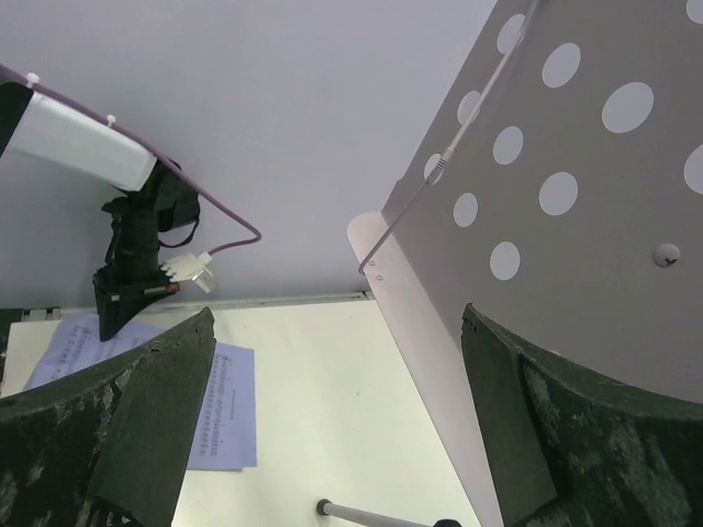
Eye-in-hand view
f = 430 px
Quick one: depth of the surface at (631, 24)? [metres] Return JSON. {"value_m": 0.17}
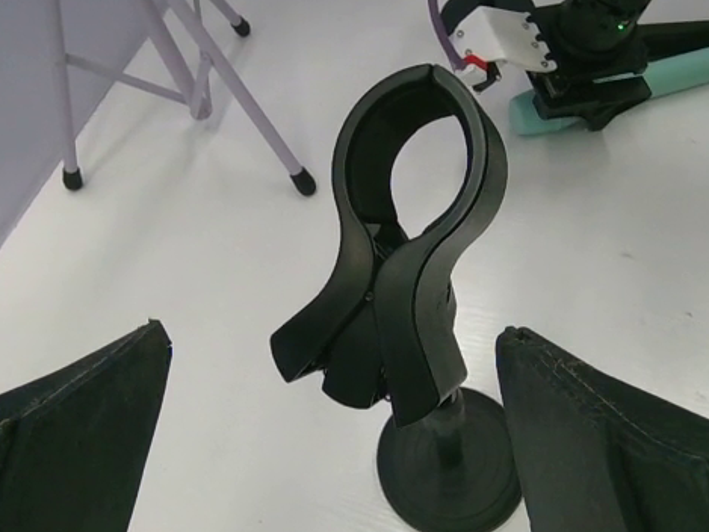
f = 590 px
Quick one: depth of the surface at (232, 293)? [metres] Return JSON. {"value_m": 0.55}
